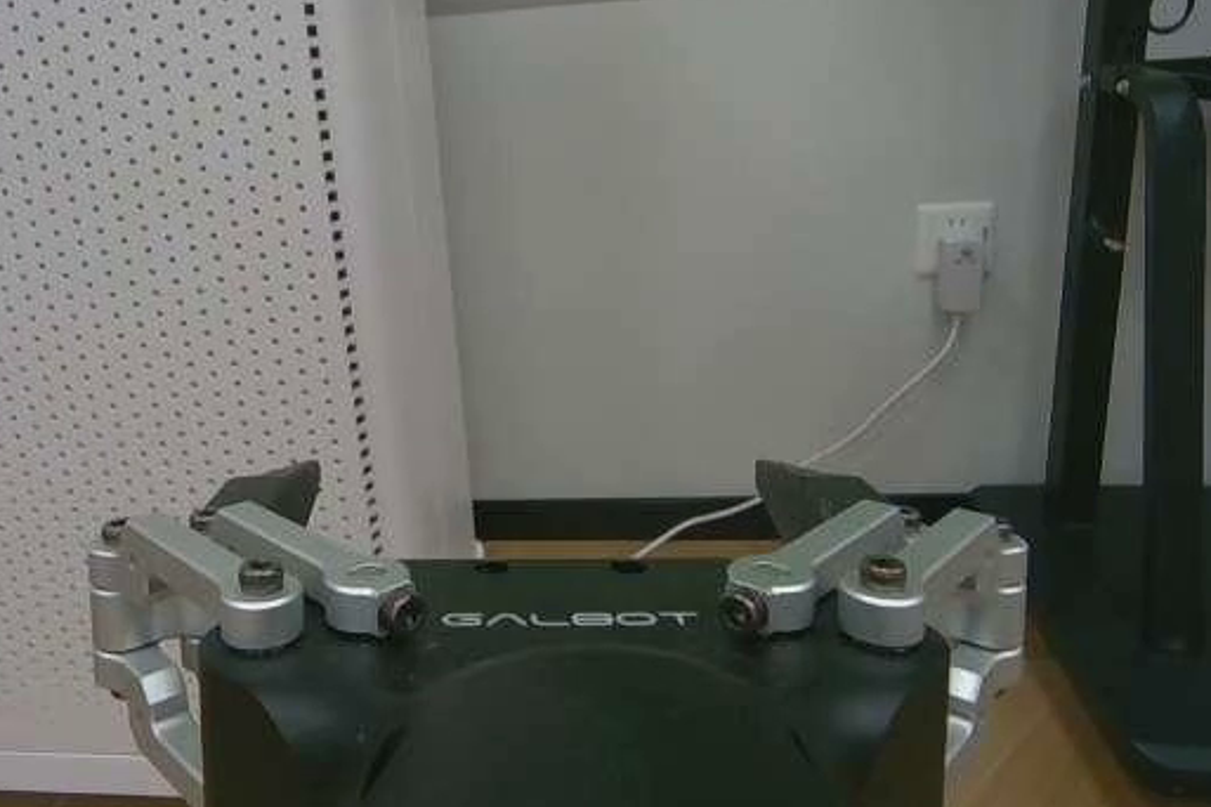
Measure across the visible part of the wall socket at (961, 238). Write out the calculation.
Actual span: about 8.2 cm
Edge pixels: (917, 238), (992, 238)
Span in pixels = 992 - 917 = 75 px
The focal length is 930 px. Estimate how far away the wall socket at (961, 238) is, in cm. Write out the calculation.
Distance from the camera = focal length * actual span / span in pixels = 930 * 8.2 / 75 = 101.7 cm
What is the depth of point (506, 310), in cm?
116.6
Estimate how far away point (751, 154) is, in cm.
107.7
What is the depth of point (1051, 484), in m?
1.038
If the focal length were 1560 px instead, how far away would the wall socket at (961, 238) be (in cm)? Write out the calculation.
Distance from the camera = focal length * actual span / span in pixels = 1560 * 8.2 / 75 = 170.6 cm
